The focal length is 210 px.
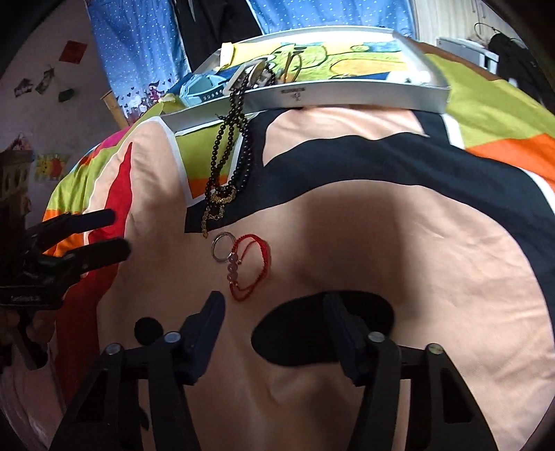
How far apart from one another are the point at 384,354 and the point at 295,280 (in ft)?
0.347

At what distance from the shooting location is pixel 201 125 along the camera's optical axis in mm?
231

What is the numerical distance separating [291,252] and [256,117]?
0.496ft

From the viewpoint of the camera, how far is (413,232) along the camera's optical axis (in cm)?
12.8

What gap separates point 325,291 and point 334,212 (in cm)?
6.1

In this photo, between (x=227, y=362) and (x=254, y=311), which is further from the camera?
(x=254, y=311)

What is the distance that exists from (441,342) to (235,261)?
0.180 metres

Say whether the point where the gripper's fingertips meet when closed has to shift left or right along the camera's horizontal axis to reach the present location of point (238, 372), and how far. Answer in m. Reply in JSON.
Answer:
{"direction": "left", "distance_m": 0.026}

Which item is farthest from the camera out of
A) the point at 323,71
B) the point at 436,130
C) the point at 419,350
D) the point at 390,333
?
the point at 323,71

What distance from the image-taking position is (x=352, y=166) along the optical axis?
16.2 cm

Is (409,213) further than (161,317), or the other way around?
(161,317)

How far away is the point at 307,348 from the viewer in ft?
0.435

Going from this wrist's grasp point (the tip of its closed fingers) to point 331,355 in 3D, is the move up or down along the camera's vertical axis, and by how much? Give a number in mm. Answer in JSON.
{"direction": "down", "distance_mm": 40}

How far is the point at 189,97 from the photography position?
0.223 meters

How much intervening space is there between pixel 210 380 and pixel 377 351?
0.122m

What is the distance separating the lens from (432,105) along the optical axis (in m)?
0.135

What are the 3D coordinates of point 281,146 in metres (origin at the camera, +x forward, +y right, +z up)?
(0.190, 0.007, 0.091)

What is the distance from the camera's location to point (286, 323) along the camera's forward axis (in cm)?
14.9

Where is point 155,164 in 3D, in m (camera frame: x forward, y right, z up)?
(0.257, -0.170, 0.111)

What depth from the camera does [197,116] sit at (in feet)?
0.701

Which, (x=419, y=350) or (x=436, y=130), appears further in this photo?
(x=436, y=130)

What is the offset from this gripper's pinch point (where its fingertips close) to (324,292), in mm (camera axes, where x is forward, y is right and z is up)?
(23, 36, -2)

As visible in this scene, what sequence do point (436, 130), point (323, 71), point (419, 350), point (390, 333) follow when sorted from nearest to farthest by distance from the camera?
point (419, 350) → point (390, 333) → point (436, 130) → point (323, 71)

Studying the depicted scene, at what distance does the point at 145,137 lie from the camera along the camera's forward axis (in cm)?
27.3

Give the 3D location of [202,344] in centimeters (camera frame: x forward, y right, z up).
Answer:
(7.8, -3.0, -4.3)

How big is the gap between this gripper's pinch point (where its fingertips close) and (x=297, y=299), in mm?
35

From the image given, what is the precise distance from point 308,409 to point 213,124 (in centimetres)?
29.2
